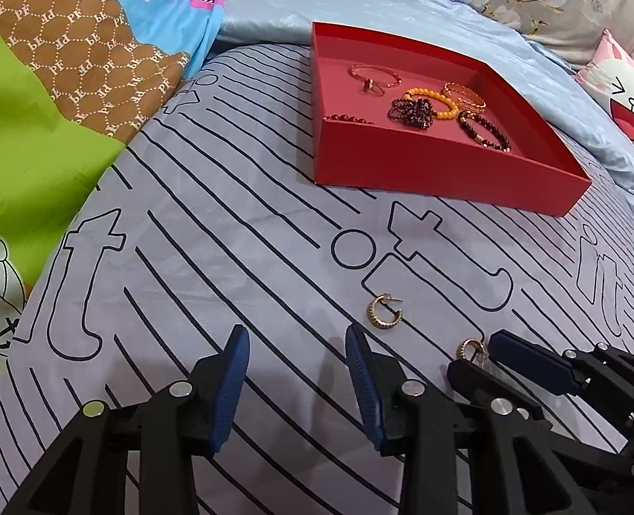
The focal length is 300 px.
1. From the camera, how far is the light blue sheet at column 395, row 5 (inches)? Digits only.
19.6
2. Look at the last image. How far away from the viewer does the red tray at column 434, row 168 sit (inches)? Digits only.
7.0
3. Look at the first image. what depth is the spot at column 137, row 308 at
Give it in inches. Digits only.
5.2
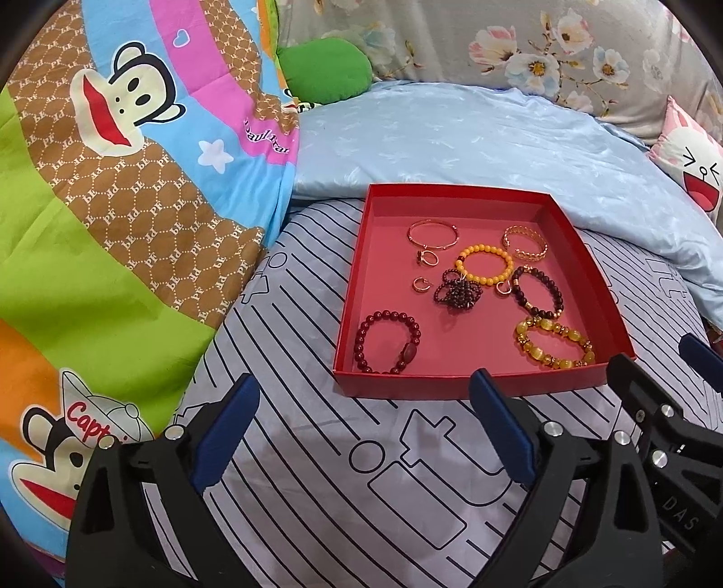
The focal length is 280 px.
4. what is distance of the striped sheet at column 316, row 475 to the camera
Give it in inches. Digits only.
6.7
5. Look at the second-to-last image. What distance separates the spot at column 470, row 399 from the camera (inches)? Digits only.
4.7
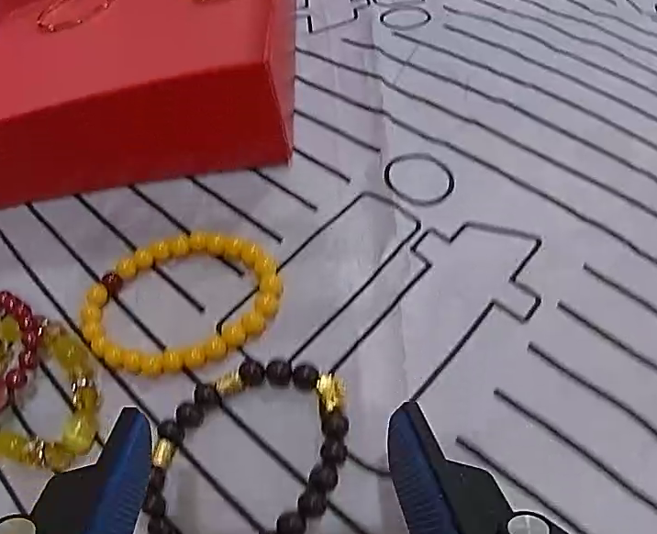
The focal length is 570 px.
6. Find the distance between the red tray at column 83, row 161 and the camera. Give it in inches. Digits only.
8.4
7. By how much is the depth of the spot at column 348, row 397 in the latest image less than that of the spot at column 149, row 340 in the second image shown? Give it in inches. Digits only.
2.7
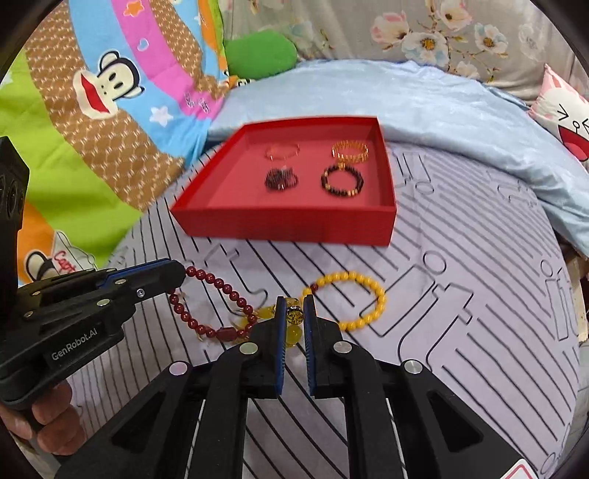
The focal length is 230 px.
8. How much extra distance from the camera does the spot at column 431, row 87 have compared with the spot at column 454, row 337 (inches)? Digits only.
14.0
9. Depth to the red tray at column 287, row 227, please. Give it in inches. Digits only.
8.6
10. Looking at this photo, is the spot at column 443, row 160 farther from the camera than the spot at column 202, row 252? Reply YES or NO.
YES.
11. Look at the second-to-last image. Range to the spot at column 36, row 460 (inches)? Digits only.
6.4
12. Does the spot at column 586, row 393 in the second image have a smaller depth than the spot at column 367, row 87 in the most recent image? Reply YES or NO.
YES.
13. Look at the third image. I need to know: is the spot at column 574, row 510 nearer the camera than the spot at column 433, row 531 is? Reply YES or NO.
NO.
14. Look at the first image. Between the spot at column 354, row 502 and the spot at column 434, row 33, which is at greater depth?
spot at column 434, row 33
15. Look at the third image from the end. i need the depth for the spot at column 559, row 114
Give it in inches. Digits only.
24.1
